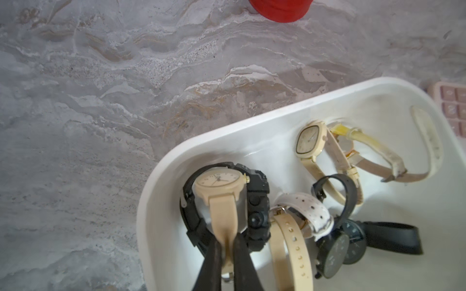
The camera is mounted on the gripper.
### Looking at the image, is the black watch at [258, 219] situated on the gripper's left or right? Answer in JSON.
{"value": "right"}

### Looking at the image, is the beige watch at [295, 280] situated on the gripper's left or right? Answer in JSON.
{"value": "right"}

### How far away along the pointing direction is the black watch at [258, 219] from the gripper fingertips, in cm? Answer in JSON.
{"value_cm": 1.4}

